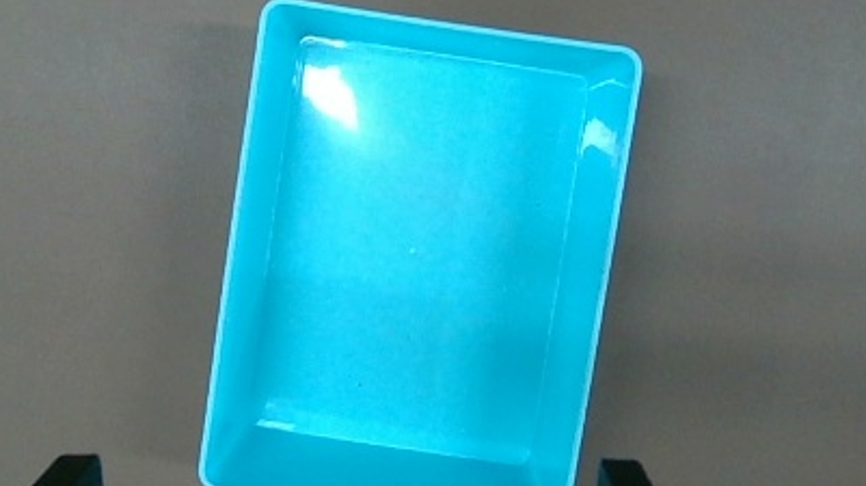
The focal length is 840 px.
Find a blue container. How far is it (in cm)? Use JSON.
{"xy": [430, 182], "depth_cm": 63.0}
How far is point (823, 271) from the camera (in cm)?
63.3
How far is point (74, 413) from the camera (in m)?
0.640
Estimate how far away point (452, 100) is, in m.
0.626
